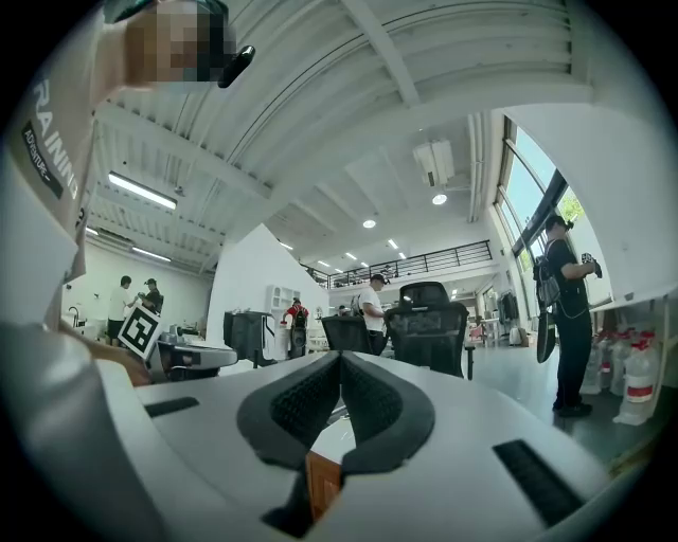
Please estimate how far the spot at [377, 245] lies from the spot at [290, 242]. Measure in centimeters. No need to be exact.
402cm
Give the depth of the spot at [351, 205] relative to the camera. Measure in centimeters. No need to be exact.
640cm
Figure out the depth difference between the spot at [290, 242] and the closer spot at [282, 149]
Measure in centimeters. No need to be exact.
578cm
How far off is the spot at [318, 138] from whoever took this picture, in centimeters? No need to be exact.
129cm
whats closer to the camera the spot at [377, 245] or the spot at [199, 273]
the spot at [199, 273]
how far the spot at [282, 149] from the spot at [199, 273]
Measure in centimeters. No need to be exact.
493cm
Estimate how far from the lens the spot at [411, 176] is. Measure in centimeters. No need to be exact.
472cm
